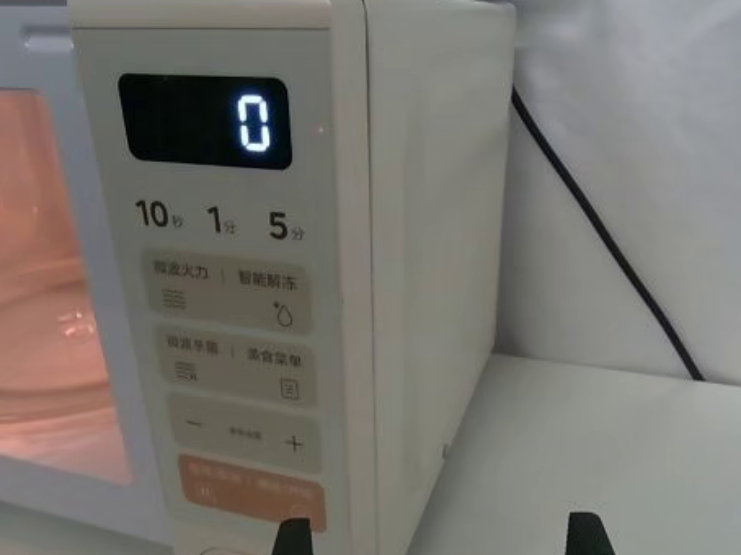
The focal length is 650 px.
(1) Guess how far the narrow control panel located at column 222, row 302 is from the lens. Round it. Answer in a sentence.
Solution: The range from the camera to the narrow control panel located at column 222, row 302 is 20 centimetres.
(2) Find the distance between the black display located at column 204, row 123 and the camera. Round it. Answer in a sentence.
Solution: The black display located at column 204, row 123 lies at roughly 18 centimetres from the camera.
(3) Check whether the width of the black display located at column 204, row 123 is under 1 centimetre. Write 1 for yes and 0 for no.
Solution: 0
